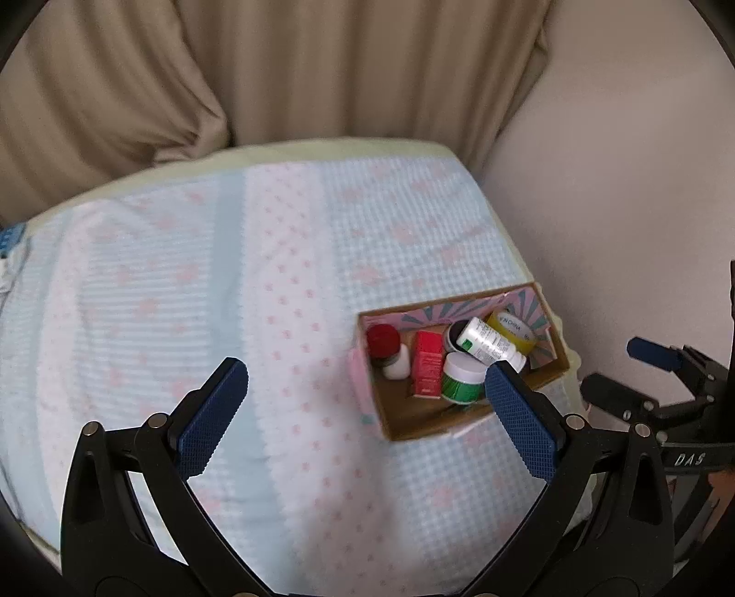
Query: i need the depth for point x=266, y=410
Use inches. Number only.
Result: 14.5
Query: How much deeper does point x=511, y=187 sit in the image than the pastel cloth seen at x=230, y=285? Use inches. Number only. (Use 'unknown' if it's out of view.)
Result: 12.8
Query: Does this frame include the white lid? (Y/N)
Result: Y.
